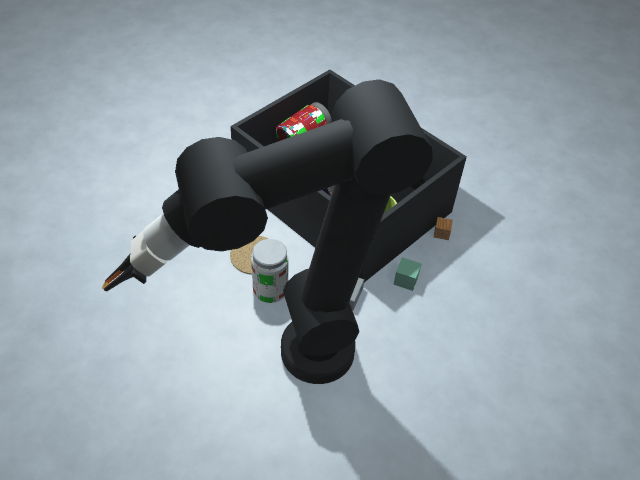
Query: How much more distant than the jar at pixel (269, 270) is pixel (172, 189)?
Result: 27 cm behind.
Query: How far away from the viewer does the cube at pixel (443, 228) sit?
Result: The cube at pixel (443, 228) sits about 152 cm away.
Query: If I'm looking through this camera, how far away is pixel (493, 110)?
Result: It's 184 cm away.
